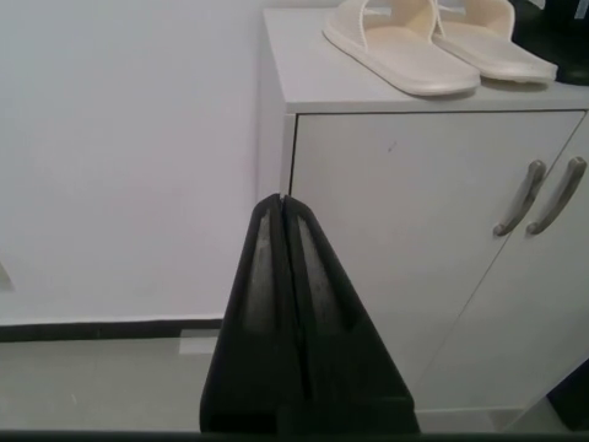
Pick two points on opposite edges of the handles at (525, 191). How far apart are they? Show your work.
Real size: about 9.5 cm
Edges: (501, 236), (542, 162)
Size in the image = sqrt((542 - 501)^2 + (236 - 162)^2) = 85 px
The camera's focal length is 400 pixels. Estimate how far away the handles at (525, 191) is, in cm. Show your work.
Distance from the camera = focal length * real size / size in the image = 400 * 9.5 / 85 = 44.7 cm
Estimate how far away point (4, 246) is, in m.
0.84
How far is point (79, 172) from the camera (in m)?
0.73
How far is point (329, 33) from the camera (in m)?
0.46
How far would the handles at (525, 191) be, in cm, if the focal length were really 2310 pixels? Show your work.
Distance from the camera = focal length * real size / size in the image = 2310 * 9.5 / 85 = 258.2 cm
